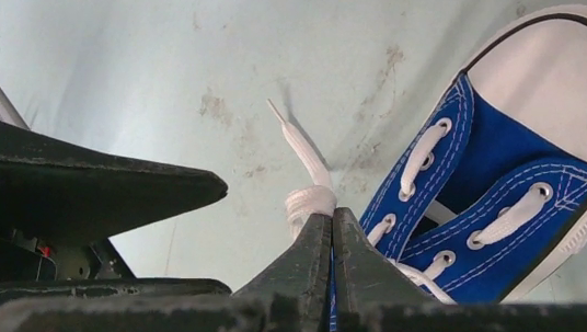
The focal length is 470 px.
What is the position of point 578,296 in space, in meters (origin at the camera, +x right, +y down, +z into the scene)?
(0.134, 0.062, 0.211)

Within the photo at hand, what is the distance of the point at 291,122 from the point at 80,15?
0.271m

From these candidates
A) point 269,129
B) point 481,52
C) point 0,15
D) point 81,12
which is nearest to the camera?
point 481,52

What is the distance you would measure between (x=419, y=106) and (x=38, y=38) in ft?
1.386

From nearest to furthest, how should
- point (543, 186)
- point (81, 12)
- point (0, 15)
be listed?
point (543, 186)
point (81, 12)
point (0, 15)

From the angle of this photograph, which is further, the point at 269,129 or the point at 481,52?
the point at 269,129

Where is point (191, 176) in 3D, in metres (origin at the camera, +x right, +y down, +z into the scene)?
(-0.036, 0.004, 0.173)

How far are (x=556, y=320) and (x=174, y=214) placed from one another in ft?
0.558

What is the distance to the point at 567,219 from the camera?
189mm

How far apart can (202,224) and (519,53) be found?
253 mm

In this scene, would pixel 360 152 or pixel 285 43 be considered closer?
pixel 360 152

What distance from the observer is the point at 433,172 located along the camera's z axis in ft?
0.657

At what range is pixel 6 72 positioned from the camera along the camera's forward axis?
544mm

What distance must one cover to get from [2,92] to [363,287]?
588mm

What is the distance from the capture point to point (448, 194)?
0.204m

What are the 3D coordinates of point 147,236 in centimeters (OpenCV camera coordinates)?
(-11.9, 5.8, 40.0)

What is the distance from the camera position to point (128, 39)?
41.4 cm

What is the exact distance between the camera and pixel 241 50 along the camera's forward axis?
33.7cm

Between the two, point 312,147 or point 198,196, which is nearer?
point 198,196

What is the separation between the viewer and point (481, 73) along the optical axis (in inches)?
7.87

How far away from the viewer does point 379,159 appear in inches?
10.75

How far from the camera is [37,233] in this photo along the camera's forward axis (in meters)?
0.191

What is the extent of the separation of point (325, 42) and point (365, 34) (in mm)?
28
